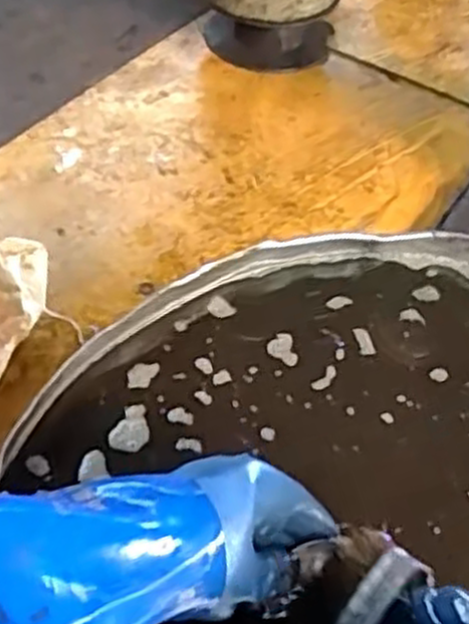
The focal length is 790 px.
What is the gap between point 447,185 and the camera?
1290mm

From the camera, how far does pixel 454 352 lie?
1.995 feet

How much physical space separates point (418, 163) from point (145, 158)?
460 millimetres

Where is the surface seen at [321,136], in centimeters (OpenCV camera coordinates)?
(15.2, -30.6, 136.7)

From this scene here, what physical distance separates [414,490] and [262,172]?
0.858 metres

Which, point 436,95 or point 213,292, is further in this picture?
point 436,95

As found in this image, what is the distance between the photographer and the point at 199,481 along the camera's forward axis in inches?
17.30

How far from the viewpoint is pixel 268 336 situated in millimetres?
613

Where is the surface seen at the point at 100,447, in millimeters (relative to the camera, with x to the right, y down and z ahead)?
(-90, 92, 551)

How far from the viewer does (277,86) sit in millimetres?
1438

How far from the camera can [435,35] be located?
5.118 feet

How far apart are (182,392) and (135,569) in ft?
0.666

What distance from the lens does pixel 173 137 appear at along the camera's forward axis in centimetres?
135.7

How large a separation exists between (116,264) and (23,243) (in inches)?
7.72

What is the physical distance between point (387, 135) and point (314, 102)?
15.2 centimetres

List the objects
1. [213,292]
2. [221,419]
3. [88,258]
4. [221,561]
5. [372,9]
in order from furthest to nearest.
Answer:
[372,9] > [88,258] > [213,292] > [221,419] > [221,561]

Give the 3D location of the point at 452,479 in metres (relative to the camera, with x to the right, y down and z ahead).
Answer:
(0.150, 0.115, 0.543)

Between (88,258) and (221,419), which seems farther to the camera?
(88,258)

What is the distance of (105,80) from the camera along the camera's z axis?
1.440m

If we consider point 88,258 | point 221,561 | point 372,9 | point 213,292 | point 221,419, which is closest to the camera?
point 221,561

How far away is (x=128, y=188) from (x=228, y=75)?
33.8 centimetres

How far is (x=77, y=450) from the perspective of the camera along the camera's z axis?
54.7 centimetres
